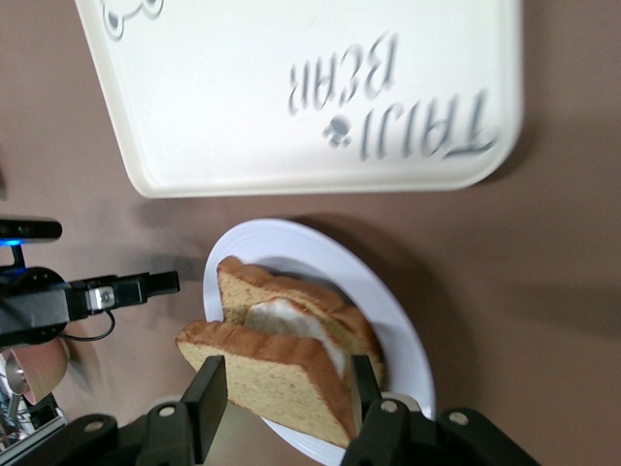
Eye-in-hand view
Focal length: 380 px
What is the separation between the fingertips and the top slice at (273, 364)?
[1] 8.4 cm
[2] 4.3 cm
1
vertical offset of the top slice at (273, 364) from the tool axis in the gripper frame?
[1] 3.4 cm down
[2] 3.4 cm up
1
